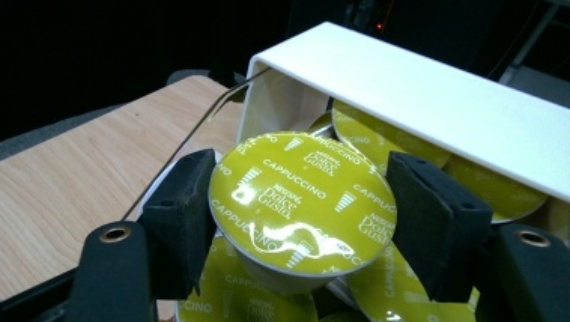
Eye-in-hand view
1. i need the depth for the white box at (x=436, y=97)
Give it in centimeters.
It's about 14.0 centimeters away.
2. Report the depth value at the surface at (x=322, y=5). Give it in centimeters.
Maybe 126.8 centimeters.
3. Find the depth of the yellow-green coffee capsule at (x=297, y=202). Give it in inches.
Estimated at 3.3 inches.
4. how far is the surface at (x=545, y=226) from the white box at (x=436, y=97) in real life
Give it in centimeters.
Somewhere around 6.2 centimeters.
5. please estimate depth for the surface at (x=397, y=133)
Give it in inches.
I'd say 5.3 inches.
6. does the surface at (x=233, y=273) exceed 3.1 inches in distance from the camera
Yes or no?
yes
